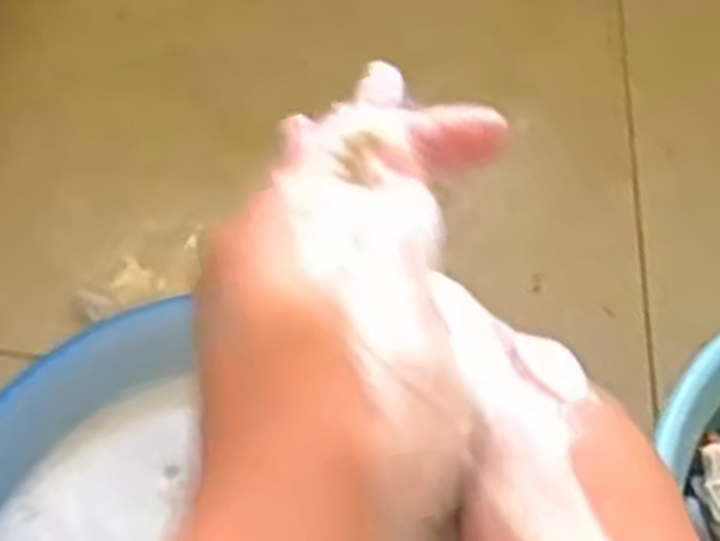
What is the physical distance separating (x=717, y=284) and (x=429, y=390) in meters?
0.673

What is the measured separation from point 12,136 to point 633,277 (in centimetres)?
45.3

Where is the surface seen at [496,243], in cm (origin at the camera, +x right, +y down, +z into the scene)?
(9.7, -2.1, 86.4)

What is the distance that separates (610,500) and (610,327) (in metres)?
0.606

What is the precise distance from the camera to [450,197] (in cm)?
88.3

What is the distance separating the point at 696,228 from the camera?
2.928 feet

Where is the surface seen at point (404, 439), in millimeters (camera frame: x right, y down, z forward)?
(8, 31, 228)

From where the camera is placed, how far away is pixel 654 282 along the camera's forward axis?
85.3 centimetres

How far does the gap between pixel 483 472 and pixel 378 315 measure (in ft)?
0.123

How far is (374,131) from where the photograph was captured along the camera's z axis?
0.278 metres

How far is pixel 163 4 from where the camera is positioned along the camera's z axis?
3.053ft

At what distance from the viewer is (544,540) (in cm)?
23.2

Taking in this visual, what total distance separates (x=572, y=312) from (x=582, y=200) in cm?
10.1

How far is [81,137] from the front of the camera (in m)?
0.857

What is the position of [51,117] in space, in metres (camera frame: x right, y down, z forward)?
(-0.227, -0.112, 0.861)

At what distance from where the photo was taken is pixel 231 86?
0.888 m

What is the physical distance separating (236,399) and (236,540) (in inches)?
1.03

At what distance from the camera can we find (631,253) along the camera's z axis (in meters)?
0.869
